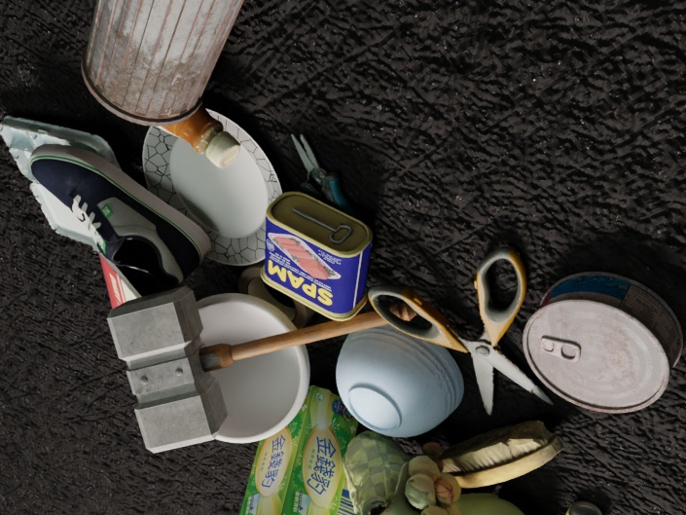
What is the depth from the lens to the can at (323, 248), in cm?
90.8
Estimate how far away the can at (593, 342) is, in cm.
80.8
